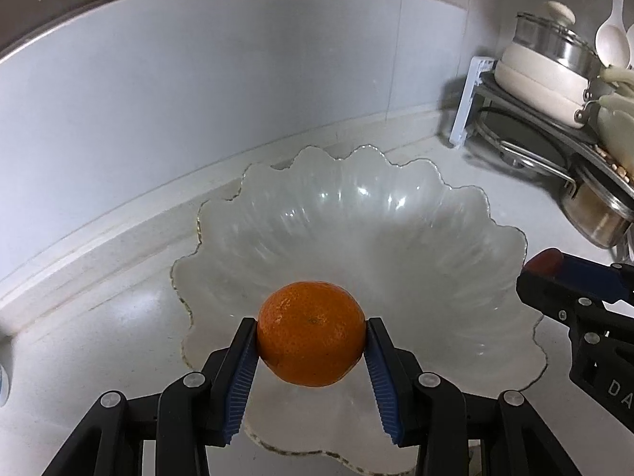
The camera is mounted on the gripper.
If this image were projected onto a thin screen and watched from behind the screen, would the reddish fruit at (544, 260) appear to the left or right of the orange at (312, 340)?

left

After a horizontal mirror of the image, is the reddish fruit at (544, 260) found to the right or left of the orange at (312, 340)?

left

